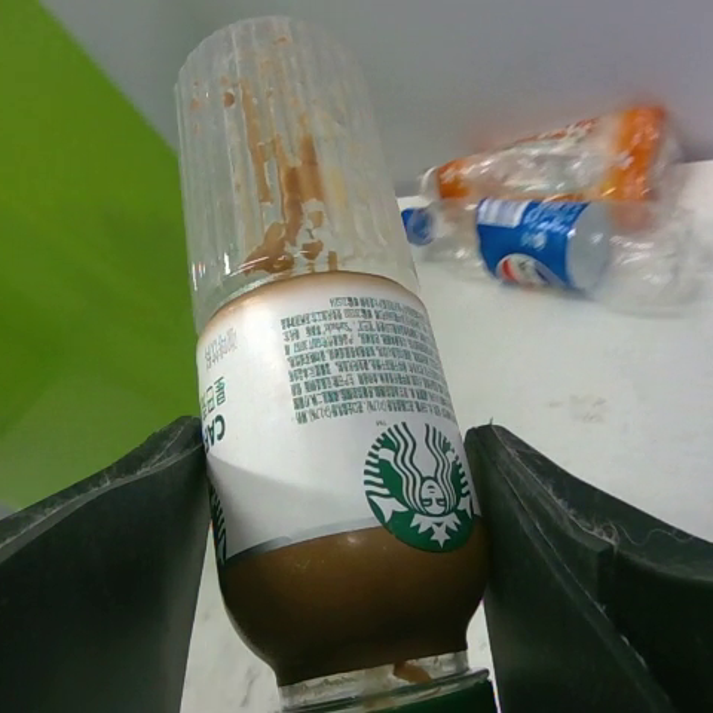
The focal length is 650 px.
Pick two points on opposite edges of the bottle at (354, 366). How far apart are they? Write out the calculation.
Actual size ≈ 4.8 cm
Edge pixels: (199, 381), (439, 358)
Size in the image = sqrt((439 - 199)^2 + (381 - 358)^2) = 241 px
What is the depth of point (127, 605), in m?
0.092
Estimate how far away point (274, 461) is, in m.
0.109
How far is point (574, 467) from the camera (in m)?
0.389
